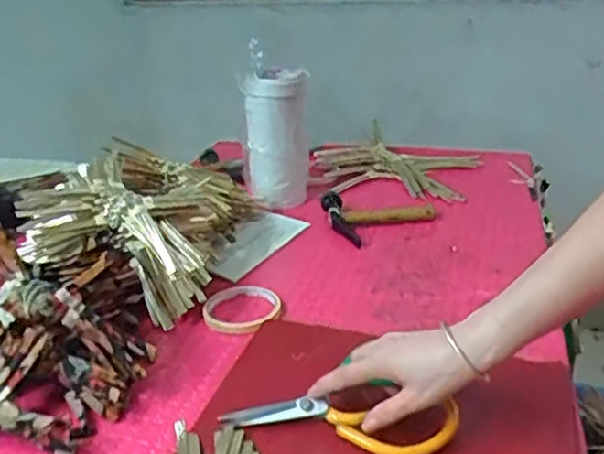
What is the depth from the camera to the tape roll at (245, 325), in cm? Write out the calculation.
Opposite edges: (202, 313), (282, 305)
Actual size parallel to the image plane ≈ 9.3 cm
Size in pixels = √((282 - 202)² + (313 - 305)²) = 80 px
Focal length ≈ 630 px
Distance = focal length · actual size / size in pixels = 630 · 9.3 / 80 = 73.2 cm
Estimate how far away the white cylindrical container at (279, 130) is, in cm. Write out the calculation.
Opposite edges: (274, 68), (276, 208)
Actual size parallel to the image plane ≈ 20.8 cm
Size in pixels = √((276 - 274)² + (208 - 68)²) = 140 px
Distance = focal length · actual size / size in pixels = 630 · 20.8 / 140 = 93.6 cm
